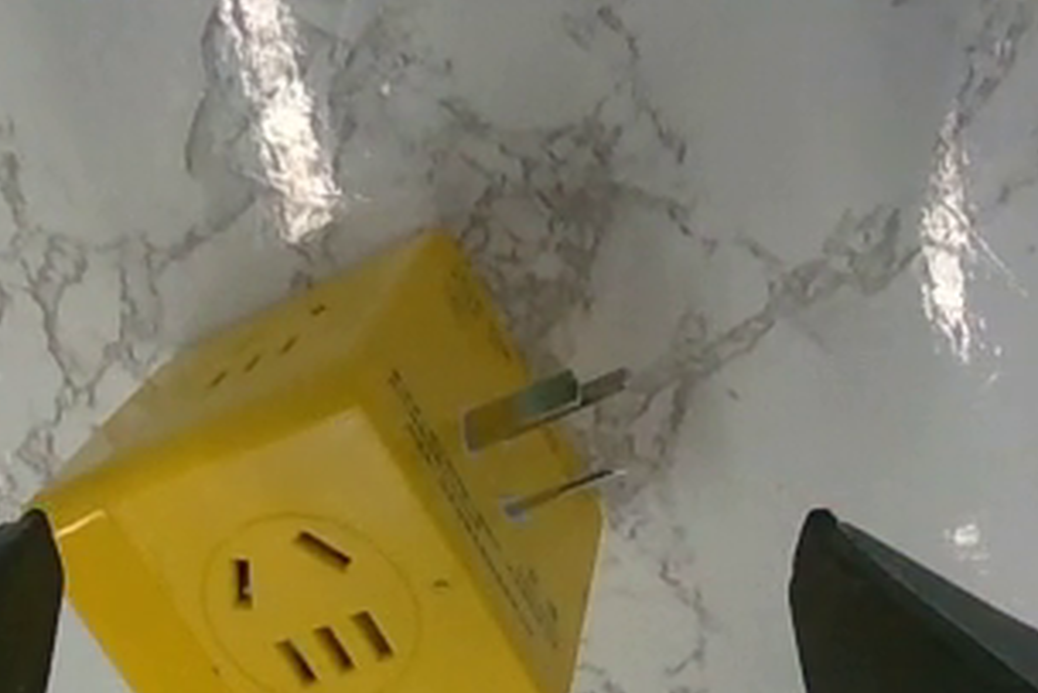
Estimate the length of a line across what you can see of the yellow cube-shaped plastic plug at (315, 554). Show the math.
Physical span ~ 7.5 cm
Opposite edges: (107, 654), (564, 437)
Span in the image = sqrt((564 - 107)**2 + (654 - 437)**2) = 506 px
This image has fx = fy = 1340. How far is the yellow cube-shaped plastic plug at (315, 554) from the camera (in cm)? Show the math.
Depth = focal length * physical span / span in the image = 1340 * 7.5 / 506 = 19.9 cm
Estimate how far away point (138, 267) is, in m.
0.234
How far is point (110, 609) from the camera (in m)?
0.189
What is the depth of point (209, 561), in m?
0.182
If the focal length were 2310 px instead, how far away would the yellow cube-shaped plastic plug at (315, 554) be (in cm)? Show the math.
Depth = focal length * physical span / span in the image = 2310 * 7.5 / 506 = 34.2 cm
